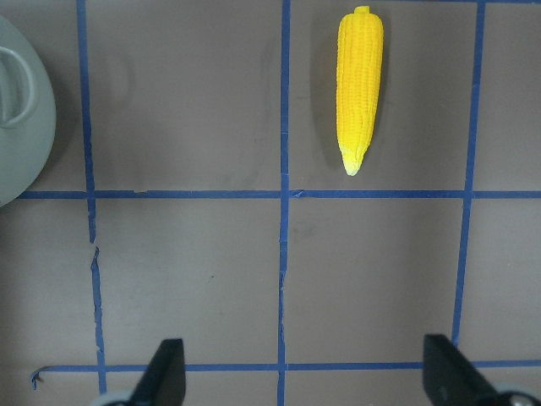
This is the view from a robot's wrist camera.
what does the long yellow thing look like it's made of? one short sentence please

it seems to be made of plastic, like a toy.

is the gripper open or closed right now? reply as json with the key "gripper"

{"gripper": "open"}

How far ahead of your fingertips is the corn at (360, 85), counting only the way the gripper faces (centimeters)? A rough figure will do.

30

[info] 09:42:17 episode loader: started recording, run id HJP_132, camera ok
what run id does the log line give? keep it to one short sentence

the run id is HJP_132.

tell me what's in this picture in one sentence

a yellow toy corn cob lies on a grey surface marked with a grid of blue lines, with part of a pale round object at the left edge and two dark gripper fingers at the bottom.

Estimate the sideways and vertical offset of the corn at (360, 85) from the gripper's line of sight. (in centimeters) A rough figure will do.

right by 8 and up by 16

